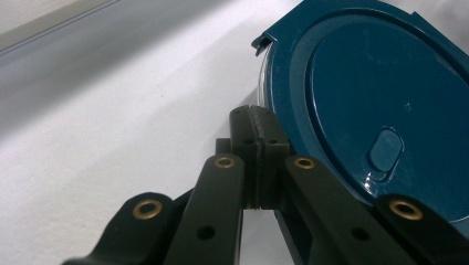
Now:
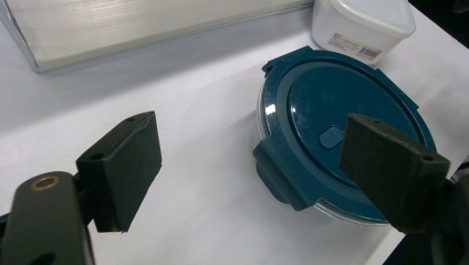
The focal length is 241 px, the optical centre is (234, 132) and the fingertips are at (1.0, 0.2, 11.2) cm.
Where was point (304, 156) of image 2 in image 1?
[352, 190]
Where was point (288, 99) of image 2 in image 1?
[307, 89]
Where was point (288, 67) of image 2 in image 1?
[297, 36]
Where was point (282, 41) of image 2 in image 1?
out of view
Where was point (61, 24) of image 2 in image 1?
out of view
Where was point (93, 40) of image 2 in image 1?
out of view
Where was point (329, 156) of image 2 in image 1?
[390, 187]
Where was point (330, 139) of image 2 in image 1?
[385, 155]
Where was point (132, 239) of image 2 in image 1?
out of view
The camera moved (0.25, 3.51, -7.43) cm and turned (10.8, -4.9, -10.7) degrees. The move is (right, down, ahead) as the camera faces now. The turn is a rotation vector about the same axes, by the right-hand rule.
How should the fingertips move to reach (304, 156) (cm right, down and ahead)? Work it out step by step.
Match in image 1: (352, 190)
Lens distortion: small
Without the rotation = (352, 190) rotated by (-10.8, 4.9, 10.7) degrees = (370, 271)
Disparity in y = 271 - 156 = 115 px
Pixels from centre = 271 - 132 = 139 px
Depth = (focal length * move down - pixels from centre * move ahead) / disparity = (241 * 3.51 - 139 * (-7.43)) / 115 = (845.91 - (-1032.77)) / 115 = 1878.68 / 115 = 16.3 cm
Right of the camera = (x - centre x) * depth / focal length = (304 - 234) * 16.3 / 241 = 4.7 cm
Down from the camera = (y - centre y) * depth / focal length = (156 - 132) * 16.3 / 241 = 1.6 cm
Offset = (right, down, depth) - fingertips = (4.7, 1.6, 16.3) - (1.0, 0.2, 11.2) = (3.7, 1.4, 5.1) cm
Would the fingertips close on that exact spot? no
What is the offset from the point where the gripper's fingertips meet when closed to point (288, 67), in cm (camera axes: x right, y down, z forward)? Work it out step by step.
Match in image 1: (297, 36)
Lens distortion: small
Without the rotation = (297, 36) rotated by (-10.8, 4.9, 10.7) degrees = (328, 98)
Disparity in x = 328 - 288 = 40 px
Pixels from centre = 328 - 234 = 94 px
Depth = (focal length * move right - pixels from centre * move ahead) / disparity = (241 * 0.25 - 94 * (-7.43)) / 40 = (60.25 - (-698.42)) / 40 = 758.67 / 40 = 19.0 cm
Right of the camera = (x - centre x) * depth / focal length = (288 - 234) * 19.0 / 241 = 4.3 cm
Down from the camera = (y - centre y) * depth / focal length = (67 - 132) * 19.0 / 241 = -5.1 cm
Offset = (right, down, depth) - fingertips = (4.3, -5.1, 19.0) - (1.0, 0.2, 11.2) = (3.3, -5.3, 7.8) cm
Would the fingertips close on that exact spot? no
